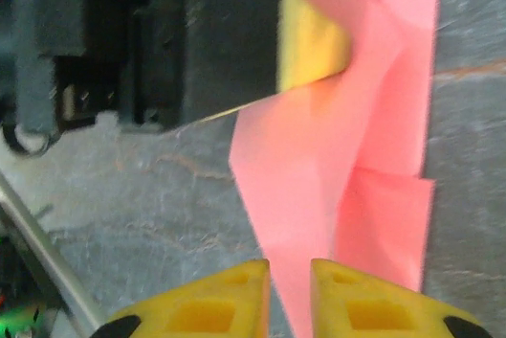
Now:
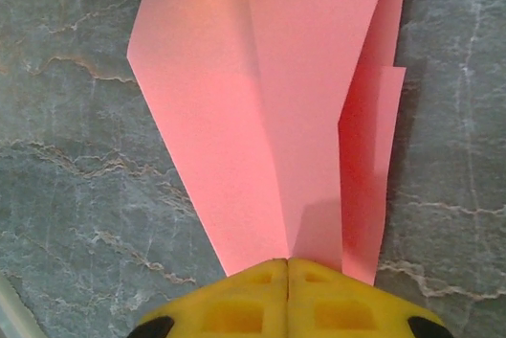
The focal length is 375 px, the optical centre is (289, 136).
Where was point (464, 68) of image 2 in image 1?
[475, 171]
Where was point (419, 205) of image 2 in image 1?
[452, 273]
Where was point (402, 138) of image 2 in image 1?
[435, 222]
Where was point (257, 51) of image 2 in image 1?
[323, 157]
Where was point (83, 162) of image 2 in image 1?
[187, 240]
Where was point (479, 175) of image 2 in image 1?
[495, 250]
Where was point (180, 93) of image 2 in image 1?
[264, 187]
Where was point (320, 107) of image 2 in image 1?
[373, 200]
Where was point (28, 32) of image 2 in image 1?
[139, 137]
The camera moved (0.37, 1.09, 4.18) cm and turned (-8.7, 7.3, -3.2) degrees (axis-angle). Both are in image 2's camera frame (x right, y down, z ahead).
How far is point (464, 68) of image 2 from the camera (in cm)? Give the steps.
Match in image 1: (475, 171)
Lens distortion: small
Without the rotation = (475, 171) rotated by (8.7, -7.3, 3.2) degrees = (417, 122)
Parallax in y = 122 − 68 = 54 px
Pixels from centre = 122 − 136 = -14 px
Depth = (focal length × move down − pixels from centre × move ahead) / parallax = (375 × 1.09 − (-14) × 4.18) / 54 = (408.75 − (-58.52)) / 54 = 467.27 / 54 = 8.7 cm
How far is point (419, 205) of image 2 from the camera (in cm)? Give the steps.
Match in image 1: (452, 273)
Lens distortion: small
Without the rotation = (452, 273) rotated by (8.7, -7.3, 3.2) degrees = (387, 214)
Parallax in x = 387 − 419 = -32 px
Pixels from centre = 387 − 289 = 98 px
Depth = (focal length × move right − pixels from centre × move ahead) / parallax = (375 × 0.37 − 98 × 4.18) / (-32) = (138.75 − 409.64) / (-32) = -270.89 / (-32) = 8.5 cm
